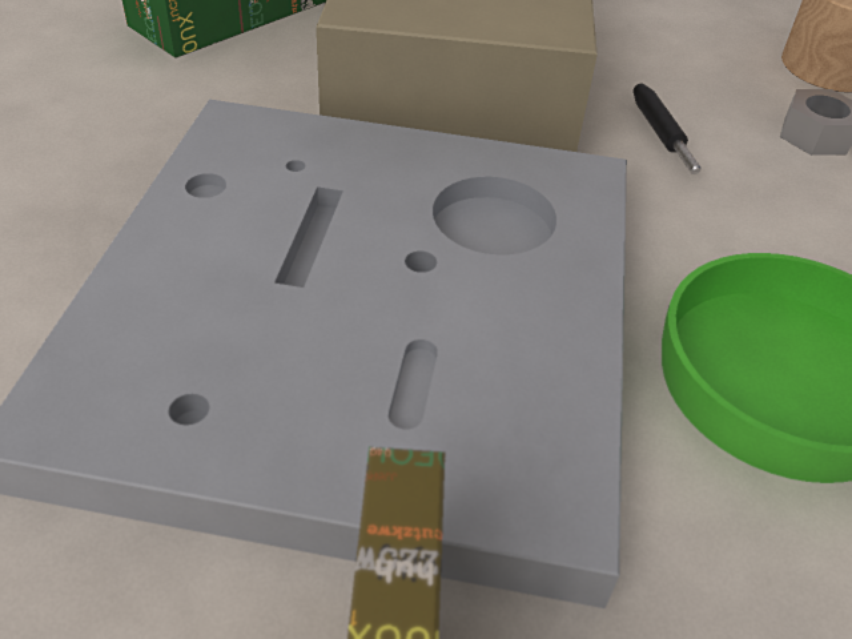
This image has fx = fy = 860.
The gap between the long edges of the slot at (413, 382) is 0.9 centimeters.
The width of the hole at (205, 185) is 1.3 centimeters.
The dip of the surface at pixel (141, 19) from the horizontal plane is 90°.
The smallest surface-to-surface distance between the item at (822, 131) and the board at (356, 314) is 8.3 centimeters.
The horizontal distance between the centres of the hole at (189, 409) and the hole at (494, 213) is 11.4 centimeters.
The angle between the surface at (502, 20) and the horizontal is 0°.
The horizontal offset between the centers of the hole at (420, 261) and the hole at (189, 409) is 8.1 centimeters.
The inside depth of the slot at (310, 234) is 0.8 centimeters.
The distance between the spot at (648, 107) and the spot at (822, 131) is 6.4 centimeters.
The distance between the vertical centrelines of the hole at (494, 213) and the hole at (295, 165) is 6.8 centimeters.
